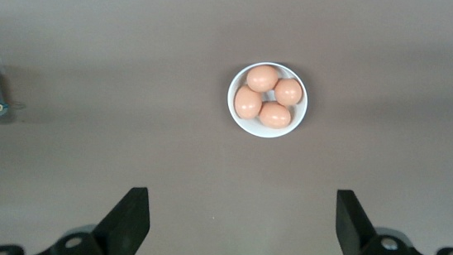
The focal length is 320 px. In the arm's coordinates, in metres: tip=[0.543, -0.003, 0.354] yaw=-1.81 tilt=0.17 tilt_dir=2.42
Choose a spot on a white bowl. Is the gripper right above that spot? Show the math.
White bowl: pixel (267, 99)
Where the gripper would land: (274, 61)
Offset right in the picture ~ -0.012 m
Offset up in the picture ~ -0.065 m
Picture right, in the arm's axes = (cos(yaw), sin(yaw)) = (cos(-1.81), sin(-1.81)) = (-0.237, -0.972)
Picture up, in the arm's axes = (-sin(yaw), cos(yaw)) = (0.972, -0.237)
Move = offset right * picture right + offset up * picture up = -0.012 * (-0.237, -0.972) + (-0.065) * (0.972, -0.237) = (-0.060, 0.027) m
Target = tip + move = (0.543, -0.003) + (-0.060, 0.027) = (0.483, 0.024) m
Length of the move = sqrt((-0.060)**2 + 0.027**2) = 0.066 m
Lined up (within 0.02 m)? 0.066 >= 0.02, so no
